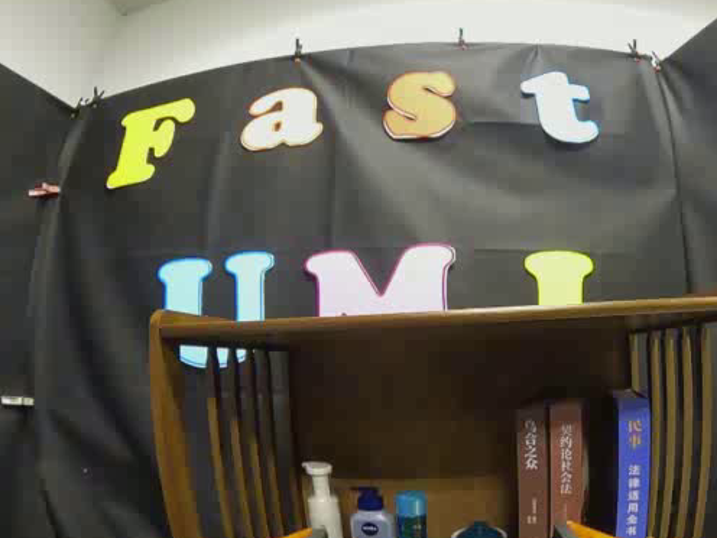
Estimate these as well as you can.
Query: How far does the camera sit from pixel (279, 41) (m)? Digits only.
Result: 1.520
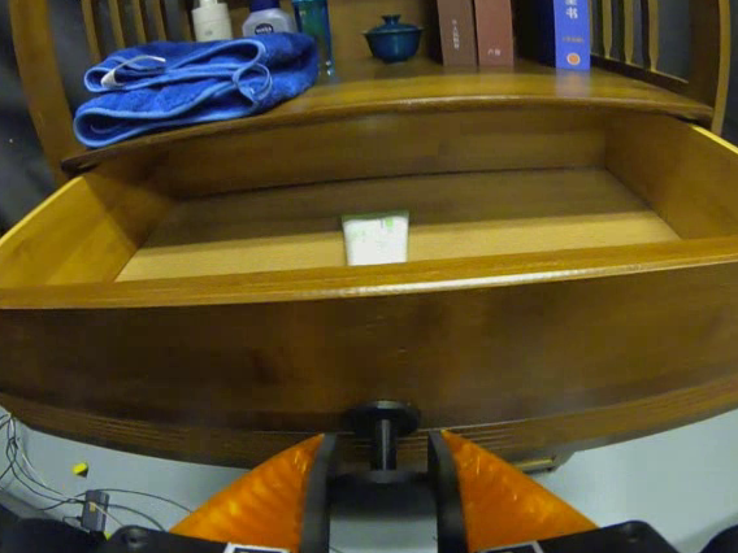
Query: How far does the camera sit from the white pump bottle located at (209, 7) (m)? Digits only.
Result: 0.366
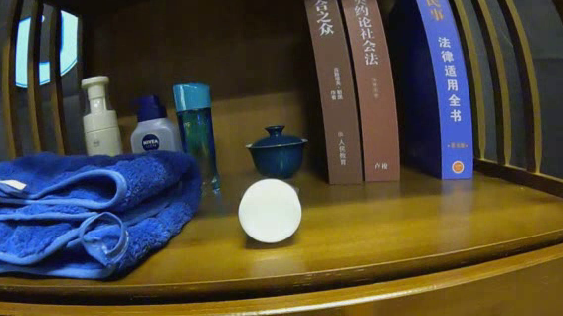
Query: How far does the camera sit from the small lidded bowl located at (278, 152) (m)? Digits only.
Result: 0.365
